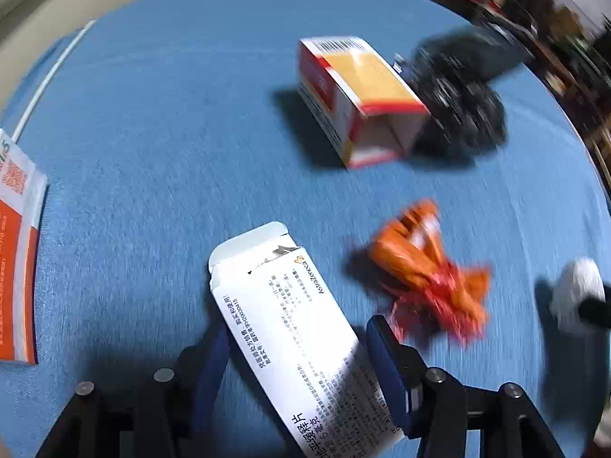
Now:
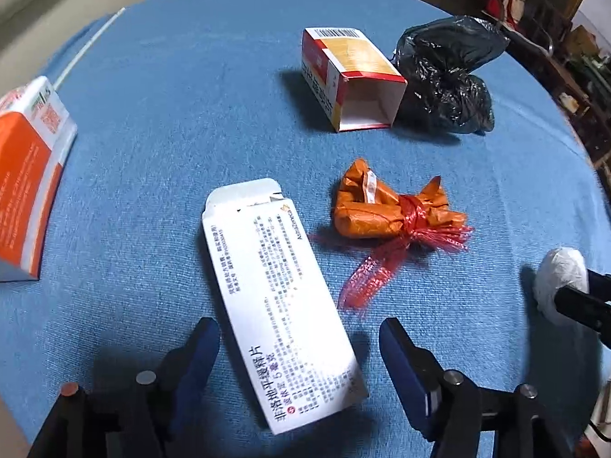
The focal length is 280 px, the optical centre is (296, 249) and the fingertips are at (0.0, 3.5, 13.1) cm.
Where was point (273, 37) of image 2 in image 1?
[260, 47]
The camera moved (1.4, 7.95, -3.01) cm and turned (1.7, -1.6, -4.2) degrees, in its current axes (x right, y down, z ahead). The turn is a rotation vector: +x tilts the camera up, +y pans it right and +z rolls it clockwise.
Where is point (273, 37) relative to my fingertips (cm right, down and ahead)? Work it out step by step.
In image 1: (260, 47)
Lens distortion: too large to triangulate
Depth by eye: about 19.7 cm
Right of the camera: about -2.1 cm
Down from the camera: about -18.9 cm
From the fingertips = (right, down, depth) - fingertips = (-2.1, -18.9, 19.7) - (0.0, 3.5, 13.1) = (-2.1, -22.4, 6.6) cm
If I closed now, would that point be between the fingertips? no
